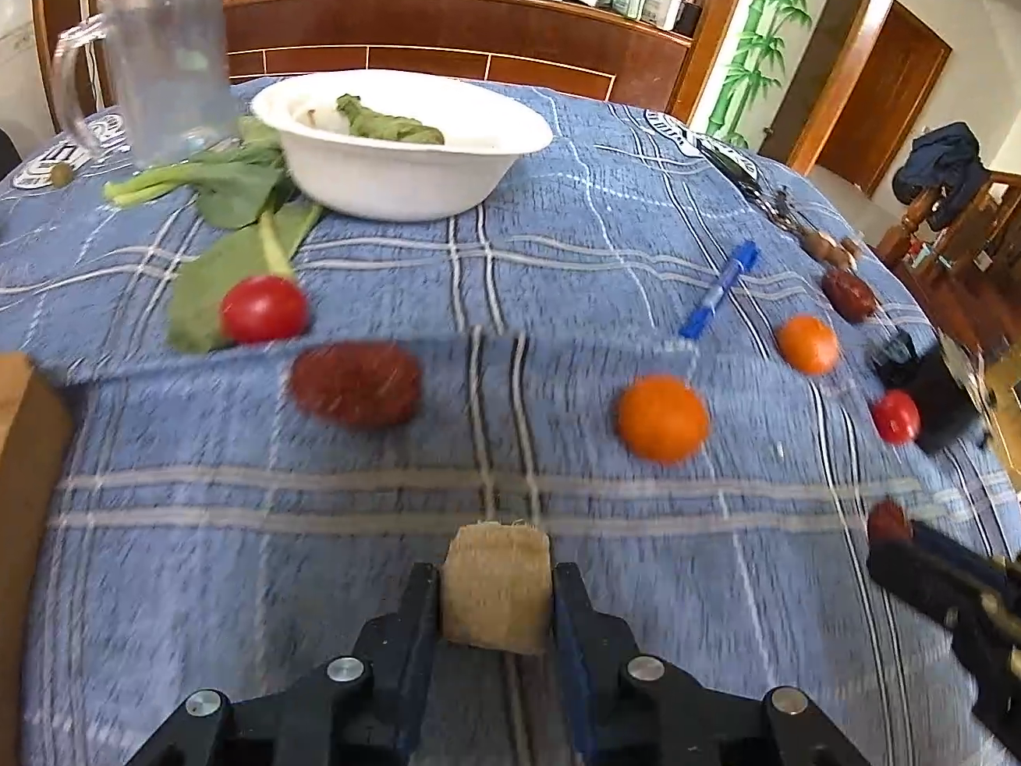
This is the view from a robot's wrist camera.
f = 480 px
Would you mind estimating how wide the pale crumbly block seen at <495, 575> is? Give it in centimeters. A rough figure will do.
3cm

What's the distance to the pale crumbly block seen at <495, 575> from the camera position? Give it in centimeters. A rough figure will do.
11cm

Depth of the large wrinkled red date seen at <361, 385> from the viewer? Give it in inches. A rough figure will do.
5in

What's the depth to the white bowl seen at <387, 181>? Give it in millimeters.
180mm

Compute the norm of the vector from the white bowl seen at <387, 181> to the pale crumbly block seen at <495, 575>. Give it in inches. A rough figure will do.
7in

